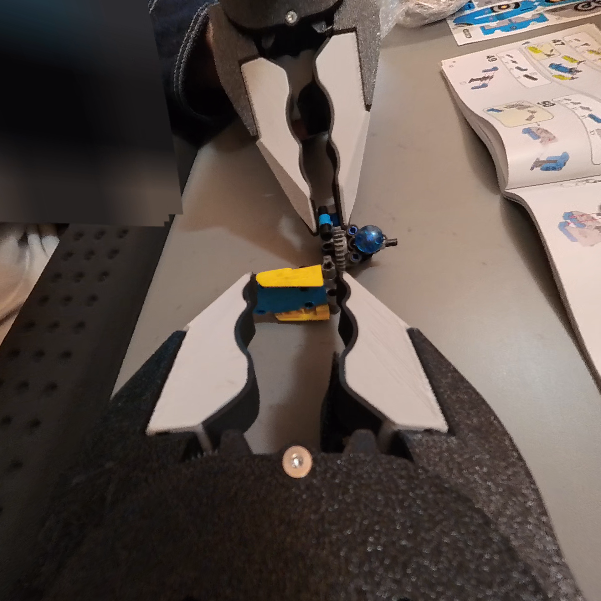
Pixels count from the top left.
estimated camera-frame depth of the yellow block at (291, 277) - 5.5in
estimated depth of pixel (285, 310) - 6.3in
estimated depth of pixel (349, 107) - 5.7in
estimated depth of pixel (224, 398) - 2.7in
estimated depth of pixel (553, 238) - 5.9in
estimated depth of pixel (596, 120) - 6.6in
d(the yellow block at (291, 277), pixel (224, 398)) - 3.3in
